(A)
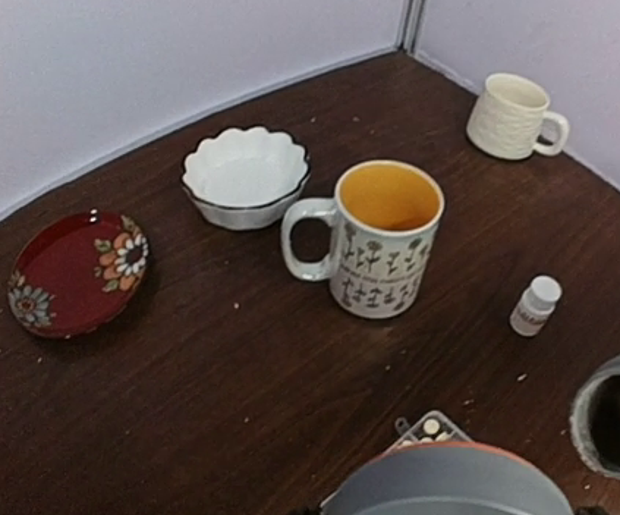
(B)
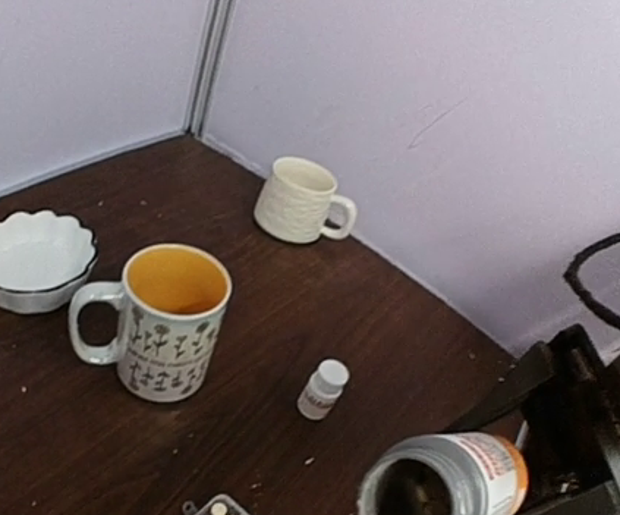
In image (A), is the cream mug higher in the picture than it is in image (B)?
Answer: yes
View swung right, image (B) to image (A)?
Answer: no
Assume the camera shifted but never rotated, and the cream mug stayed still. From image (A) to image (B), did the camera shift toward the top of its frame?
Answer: yes
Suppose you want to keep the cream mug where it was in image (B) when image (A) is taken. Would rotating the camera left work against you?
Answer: yes
